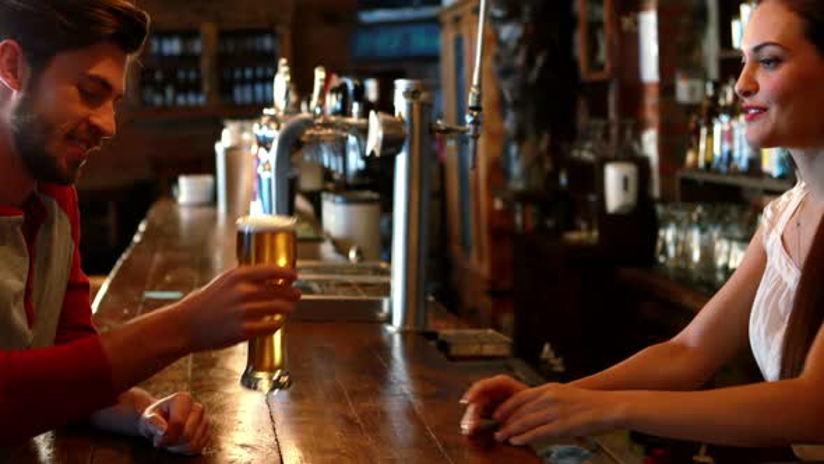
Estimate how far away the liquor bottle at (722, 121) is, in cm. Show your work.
Edges: (725, 83), (720, 172)
Physical size ≈ 36.5 cm
Size in the image = √((725 − 720)² + (172 − 83)²) = 89 px
Focal length ≈ 1160 px
Distance from the camera = focal length × physical size / size in the image = 1160 × 36.5 / 89 = 475.7 cm
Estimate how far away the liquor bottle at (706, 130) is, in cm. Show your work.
Edges: (711, 80), (704, 170)
Physical size ≈ 38.4 cm
Size in the image = √((711 − 704)² + (170 − 80)²) = 90 px
Distance from the camera = focal length × physical size / size in the image = 1160 × 38.4 / 90 = 494.9 cm
